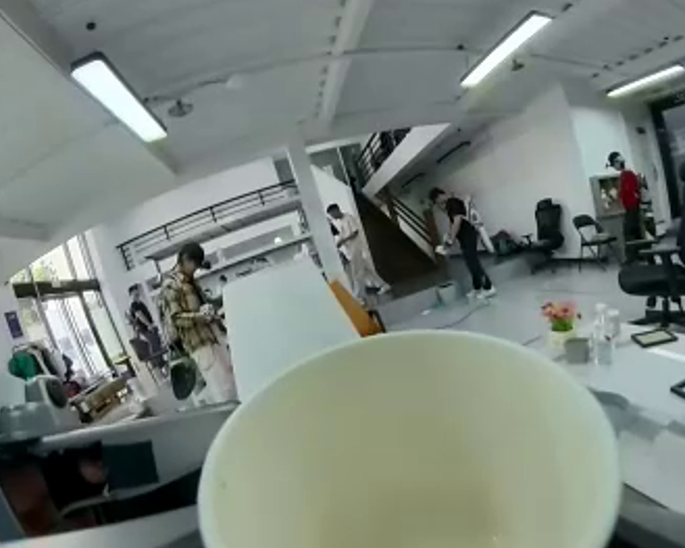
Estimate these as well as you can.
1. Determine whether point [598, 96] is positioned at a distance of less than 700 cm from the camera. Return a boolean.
True
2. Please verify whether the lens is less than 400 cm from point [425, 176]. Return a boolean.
False
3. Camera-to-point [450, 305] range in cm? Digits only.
424
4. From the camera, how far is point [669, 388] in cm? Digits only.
55
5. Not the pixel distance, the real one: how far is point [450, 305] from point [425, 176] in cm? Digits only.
382
